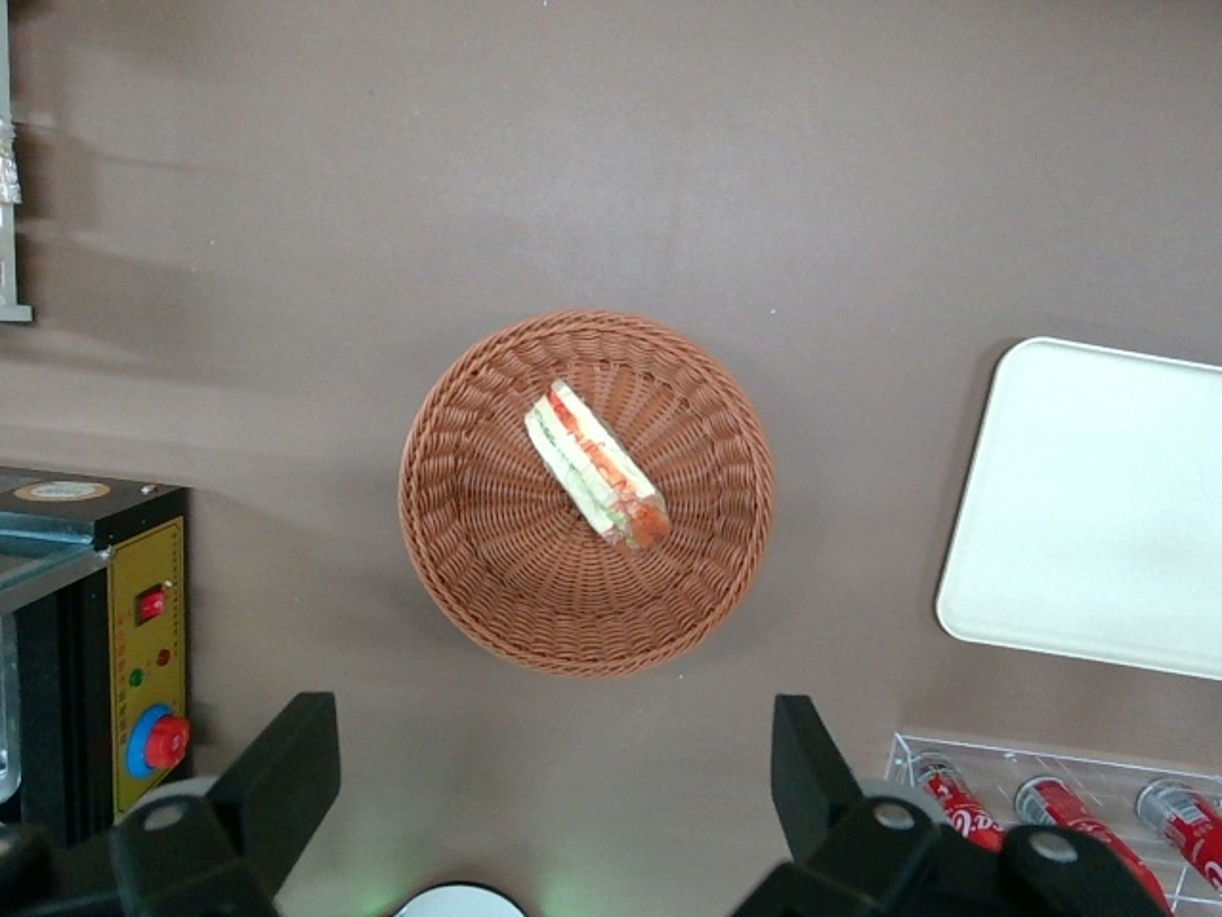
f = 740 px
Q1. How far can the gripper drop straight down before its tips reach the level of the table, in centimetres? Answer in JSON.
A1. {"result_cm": 46.7}

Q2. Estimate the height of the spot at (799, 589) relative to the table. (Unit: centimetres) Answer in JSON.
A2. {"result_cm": 0.0}

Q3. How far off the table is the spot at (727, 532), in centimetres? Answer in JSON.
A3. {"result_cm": 2.6}

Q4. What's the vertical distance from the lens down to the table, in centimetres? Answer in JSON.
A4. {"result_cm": 61.7}

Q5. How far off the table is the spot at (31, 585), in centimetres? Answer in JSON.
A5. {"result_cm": 17.6}

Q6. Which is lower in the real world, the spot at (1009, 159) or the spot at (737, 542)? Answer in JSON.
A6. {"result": "spot at (1009, 159)"}

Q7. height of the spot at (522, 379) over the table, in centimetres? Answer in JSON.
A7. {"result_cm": 1.7}

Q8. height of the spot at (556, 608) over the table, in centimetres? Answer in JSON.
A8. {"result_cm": 2.0}

